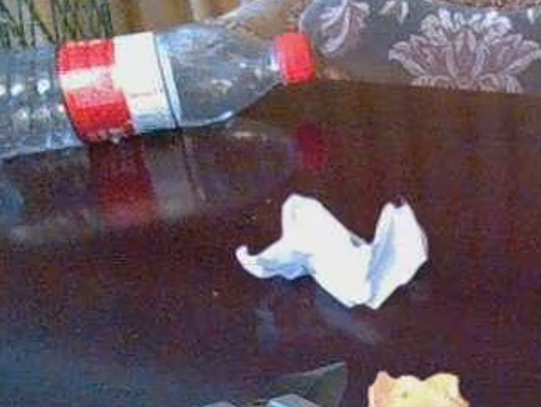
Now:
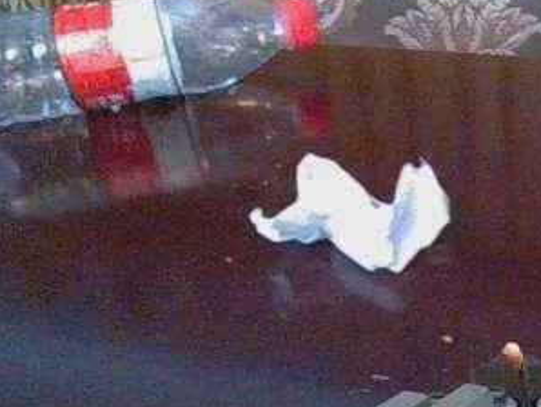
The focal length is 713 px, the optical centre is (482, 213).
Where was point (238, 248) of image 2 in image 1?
[226, 281]
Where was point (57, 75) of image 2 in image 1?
[60, 109]
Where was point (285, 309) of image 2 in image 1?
[269, 342]
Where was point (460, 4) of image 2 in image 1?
[462, 30]
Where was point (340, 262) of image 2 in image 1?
[321, 298]
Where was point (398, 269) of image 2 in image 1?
[375, 306]
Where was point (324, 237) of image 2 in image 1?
[306, 273]
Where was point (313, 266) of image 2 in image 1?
[296, 301]
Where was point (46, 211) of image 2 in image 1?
[47, 239]
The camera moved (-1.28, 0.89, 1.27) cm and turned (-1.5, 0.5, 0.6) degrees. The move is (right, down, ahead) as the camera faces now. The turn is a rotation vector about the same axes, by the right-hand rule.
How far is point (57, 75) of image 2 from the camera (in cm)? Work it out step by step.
Same point in image 1: (60, 109)
Lens distortion: too large to triangulate
Estimated depth ~ 39.4 cm
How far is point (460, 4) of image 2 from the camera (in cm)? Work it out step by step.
Same point in image 1: (462, 30)
Lens distortion: small
Without the rotation = (462, 30) rotated by (1.5, -0.5, -0.6) degrees = (454, 10)
Shift in x = 454 - 460 = -6 px, too small to triangulate
Estimated depth ~ 141.8 cm
